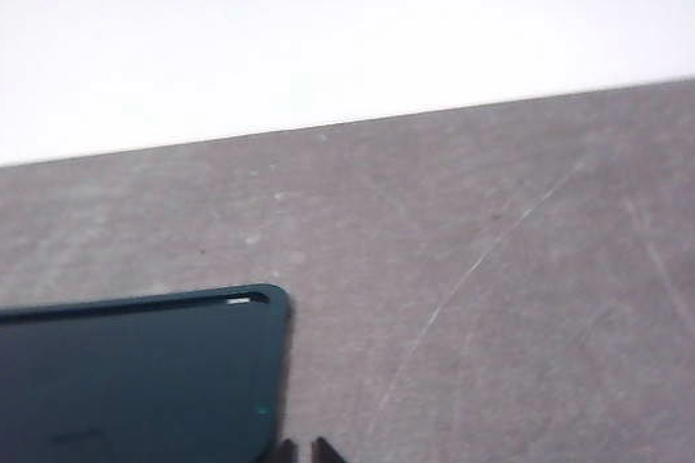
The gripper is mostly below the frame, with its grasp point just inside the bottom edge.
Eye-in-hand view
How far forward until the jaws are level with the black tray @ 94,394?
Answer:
approximately 8 in
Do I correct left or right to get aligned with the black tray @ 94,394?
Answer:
left
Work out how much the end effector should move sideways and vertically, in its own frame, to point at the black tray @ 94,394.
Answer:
5 in to the left and 4 in down
